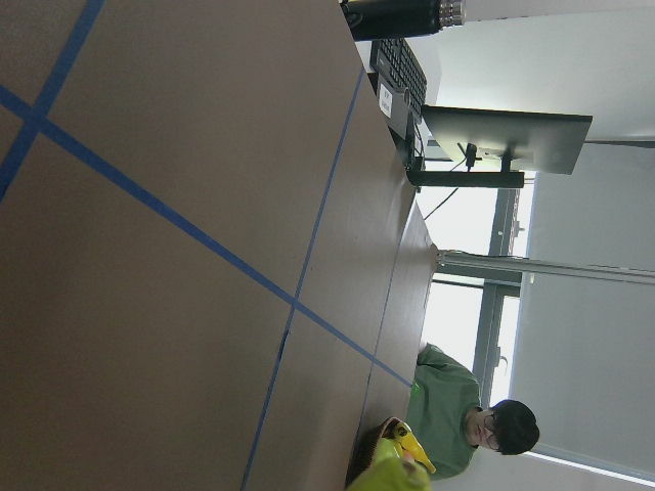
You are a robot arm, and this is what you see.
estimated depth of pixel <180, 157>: 40.6cm
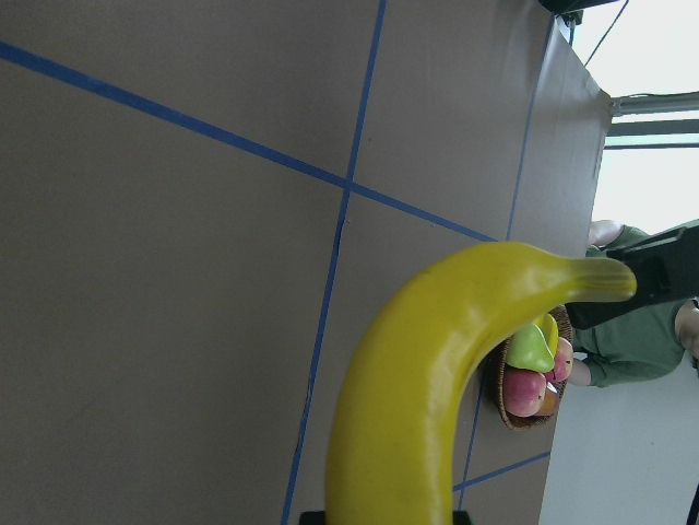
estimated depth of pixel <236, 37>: 42.6cm
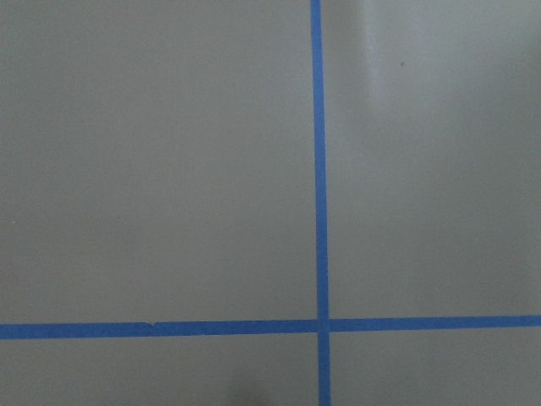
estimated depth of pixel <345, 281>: 34.9cm
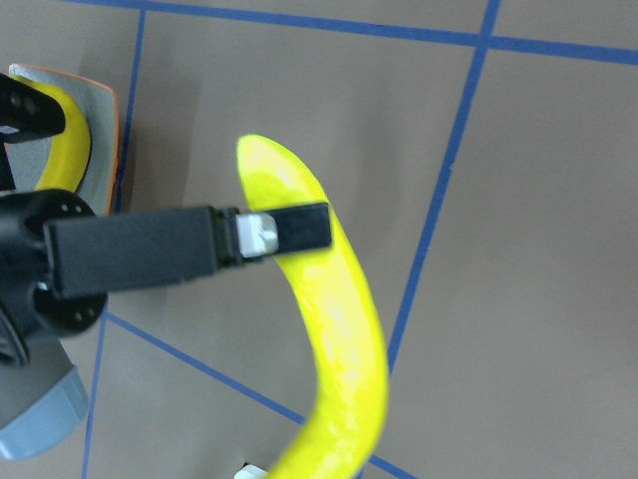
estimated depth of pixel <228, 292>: 52.3cm
